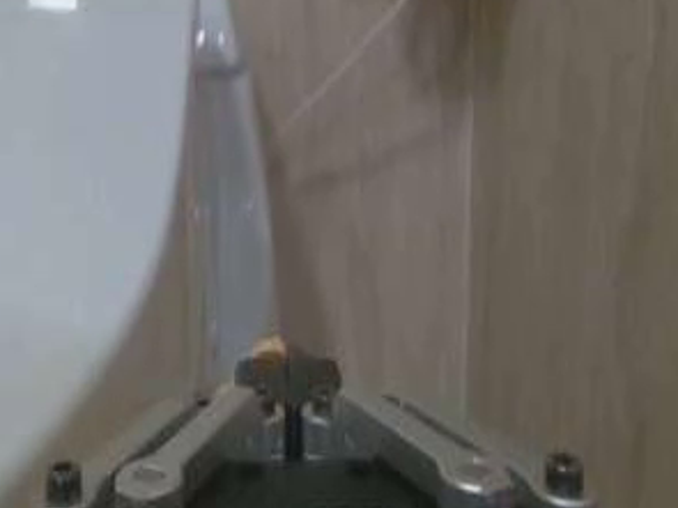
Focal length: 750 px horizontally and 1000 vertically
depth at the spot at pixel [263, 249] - 599 millimetres.
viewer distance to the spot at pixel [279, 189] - 805 millimetres.
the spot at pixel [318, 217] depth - 816 millimetres.
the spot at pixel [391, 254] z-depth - 838 millimetres.
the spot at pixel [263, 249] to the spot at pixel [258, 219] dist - 19 millimetres.
